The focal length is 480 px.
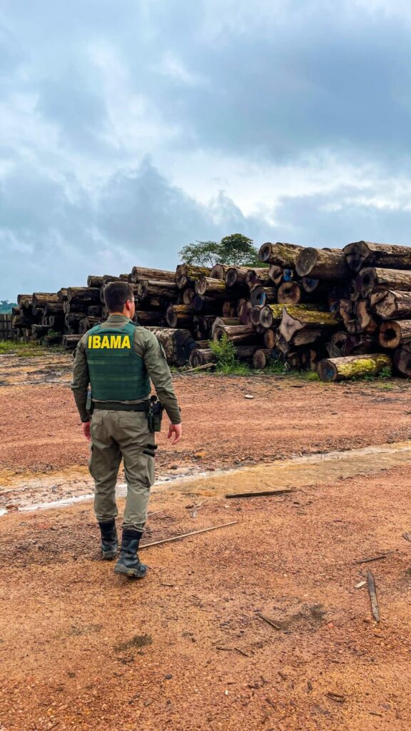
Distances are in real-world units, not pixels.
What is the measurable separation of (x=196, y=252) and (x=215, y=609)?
39442 mm

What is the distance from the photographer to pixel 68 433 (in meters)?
6.62

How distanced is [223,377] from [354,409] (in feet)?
13.5

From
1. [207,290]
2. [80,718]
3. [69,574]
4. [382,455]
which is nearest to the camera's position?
[80,718]

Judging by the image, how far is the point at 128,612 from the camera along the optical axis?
104 inches

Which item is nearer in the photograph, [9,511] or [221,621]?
[221,621]

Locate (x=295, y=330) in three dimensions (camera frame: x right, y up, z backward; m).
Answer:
(2.18, 0.86, -11.65)

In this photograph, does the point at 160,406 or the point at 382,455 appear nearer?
the point at 160,406

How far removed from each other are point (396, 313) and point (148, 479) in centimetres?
904

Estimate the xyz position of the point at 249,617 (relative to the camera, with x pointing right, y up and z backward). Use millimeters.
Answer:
(240, -1378, -2613)

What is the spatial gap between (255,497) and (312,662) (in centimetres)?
202

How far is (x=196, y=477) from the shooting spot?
492cm

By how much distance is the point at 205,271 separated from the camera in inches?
621

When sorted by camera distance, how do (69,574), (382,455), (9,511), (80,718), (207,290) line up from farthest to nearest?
(207,290)
(382,455)
(9,511)
(69,574)
(80,718)

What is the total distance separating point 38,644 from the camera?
242 centimetres

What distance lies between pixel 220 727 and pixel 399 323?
10.0 metres

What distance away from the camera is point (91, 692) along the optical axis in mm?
2104

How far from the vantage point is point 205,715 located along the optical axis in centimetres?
197

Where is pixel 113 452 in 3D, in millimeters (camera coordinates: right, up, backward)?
(-622, -589, -3221)

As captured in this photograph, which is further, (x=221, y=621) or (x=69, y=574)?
(x=69, y=574)

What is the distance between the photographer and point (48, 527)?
3.70 metres

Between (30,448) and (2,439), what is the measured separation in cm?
70

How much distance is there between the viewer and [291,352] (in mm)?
12180
